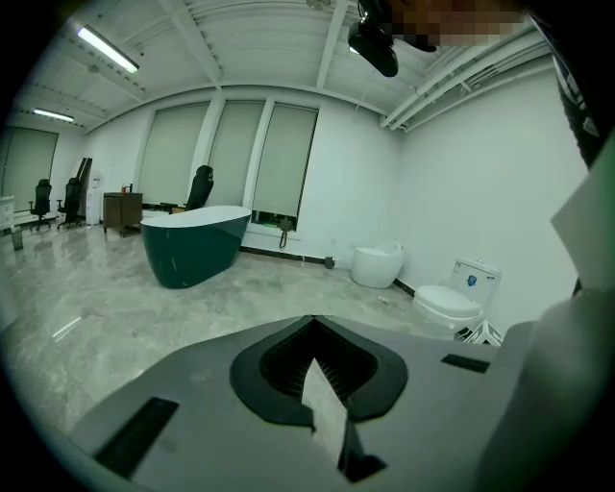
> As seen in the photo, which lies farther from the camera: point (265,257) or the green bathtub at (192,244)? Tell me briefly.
Point (265,257), by depth.
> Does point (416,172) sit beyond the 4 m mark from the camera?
Nope.
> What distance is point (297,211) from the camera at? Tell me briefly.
2.22 m.
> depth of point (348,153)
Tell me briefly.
Looks like 1.94 m.
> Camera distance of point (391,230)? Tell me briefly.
Roughly 2.17 m.
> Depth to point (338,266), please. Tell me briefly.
That's 2.21 m.
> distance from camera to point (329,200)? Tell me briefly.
That's 2.07 m.
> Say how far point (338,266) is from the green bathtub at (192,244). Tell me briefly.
Somewhere around 1.89 m.
